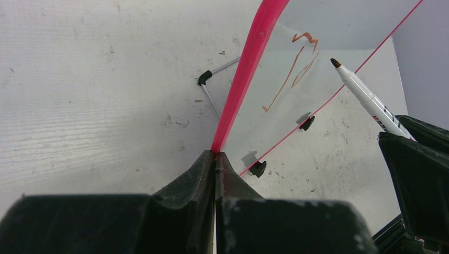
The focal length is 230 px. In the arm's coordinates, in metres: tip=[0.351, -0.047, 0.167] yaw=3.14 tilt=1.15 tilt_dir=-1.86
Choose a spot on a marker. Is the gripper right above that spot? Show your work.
Marker: pixel (390, 124)
Going straight down, the gripper lands at: (151, 162)
Error right in the image ≈ 0.093 m
Error up in the image ≈ 0.020 m
Image right, in the arm's axes = (cos(yaw), sin(yaw)) = (cos(3.14), sin(3.14)) = (-1.000, 0.002)
Image up, in the arm's axes = (-sin(yaw), cos(yaw)) = (-0.002, -1.000)
Move = error right * image right + error up * image up = 0.093 * (-1.000, 0.002) + 0.020 * (-0.002, -1.000) = (-0.093, -0.020) m
Goal = tip + move = (0.351, -0.047) + (-0.093, -0.020) = (0.258, -0.067) m
Length of the move = sqrt((-0.093)^2 + (-0.020)^2) = 0.095 m
Lined up (within 0.02 m)? 0.095 >= 0.02, so no
